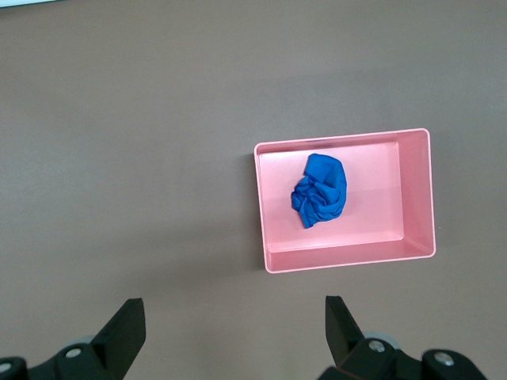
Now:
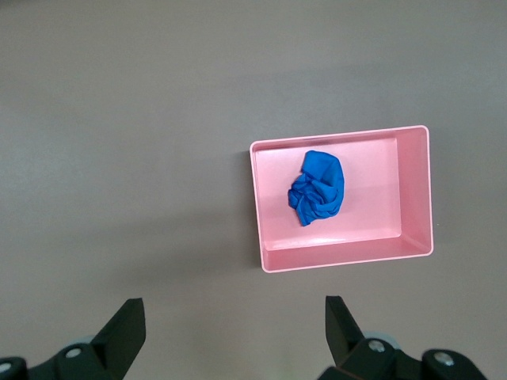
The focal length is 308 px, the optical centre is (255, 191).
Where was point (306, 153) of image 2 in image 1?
[309, 156]
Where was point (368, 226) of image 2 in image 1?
[371, 228]
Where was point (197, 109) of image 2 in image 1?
[203, 113]
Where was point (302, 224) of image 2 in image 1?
[305, 226]
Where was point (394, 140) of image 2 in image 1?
[396, 144]
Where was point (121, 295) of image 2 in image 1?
[125, 296]
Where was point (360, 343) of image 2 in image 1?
on the gripper
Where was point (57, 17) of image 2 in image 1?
[68, 23]
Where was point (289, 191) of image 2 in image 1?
[292, 193]
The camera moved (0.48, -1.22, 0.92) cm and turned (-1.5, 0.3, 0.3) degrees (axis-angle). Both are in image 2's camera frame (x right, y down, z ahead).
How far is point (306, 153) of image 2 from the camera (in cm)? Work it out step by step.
Match in image 1: (309, 156)
Lens distortion: small
Without the rotation = (309, 156) rotated by (1.5, -0.3, -0.3) degrees = (307, 148)
Shift in y = 148 - 153 = -5 px, too small to triangulate
Depth ≈ 63.0 cm
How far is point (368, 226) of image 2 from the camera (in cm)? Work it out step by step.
Match in image 1: (371, 228)
Lens distortion: small
Without the rotation = (371, 228) rotated by (1.5, -0.3, -0.3) degrees = (369, 219)
Shift in y = 219 - 226 = -7 px, too small to triangulate
Depth ≈ 65.2 cm
